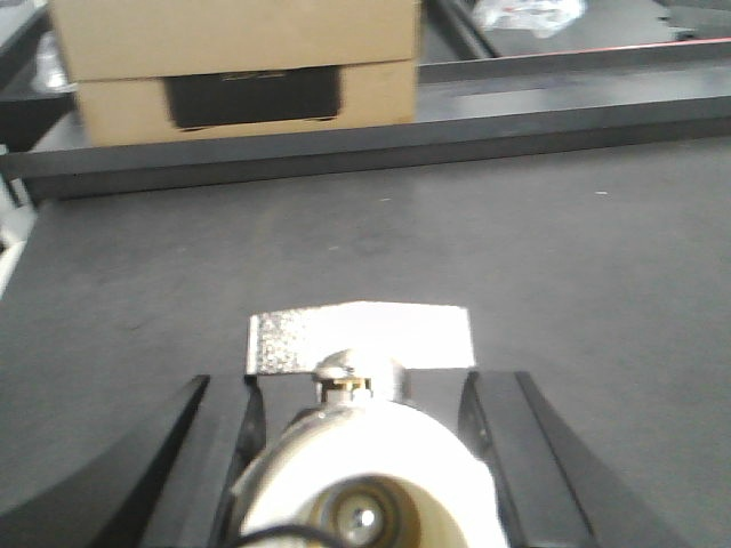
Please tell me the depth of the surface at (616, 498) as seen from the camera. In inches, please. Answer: 3.2
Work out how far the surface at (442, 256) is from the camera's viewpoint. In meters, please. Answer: 0.740
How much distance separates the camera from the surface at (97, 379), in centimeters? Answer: 59.7
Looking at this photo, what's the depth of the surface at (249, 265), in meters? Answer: 0.727
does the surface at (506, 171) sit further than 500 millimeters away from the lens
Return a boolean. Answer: true
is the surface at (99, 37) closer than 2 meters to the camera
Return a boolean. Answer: true
